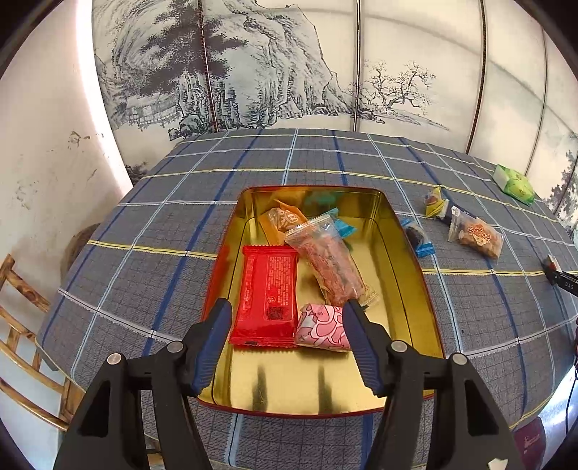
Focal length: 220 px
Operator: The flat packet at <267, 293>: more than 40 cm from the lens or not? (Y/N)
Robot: N
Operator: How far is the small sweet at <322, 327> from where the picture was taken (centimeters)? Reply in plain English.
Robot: In camera coordinates, the small sweet at <322, 327> has a depth of 15.8 cm.
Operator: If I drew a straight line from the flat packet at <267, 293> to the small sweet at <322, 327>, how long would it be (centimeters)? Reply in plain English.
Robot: The actual distance between the flat packet at <267, 293> and the small sweet at <322, 327> is close to 6.4 cm.
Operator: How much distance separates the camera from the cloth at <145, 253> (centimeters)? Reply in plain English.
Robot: In this image, the depth of the cloth at <145, 253> is roughly 26.0 cm.
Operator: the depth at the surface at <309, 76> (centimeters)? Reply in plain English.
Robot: The range from the camera to the surface at <309, 76> is 56.2 cm.
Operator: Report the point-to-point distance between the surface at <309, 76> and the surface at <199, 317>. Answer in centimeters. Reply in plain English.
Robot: Going straight from the surface at <309, 76> to the surface at <199, 317> covers 72.9 cm.
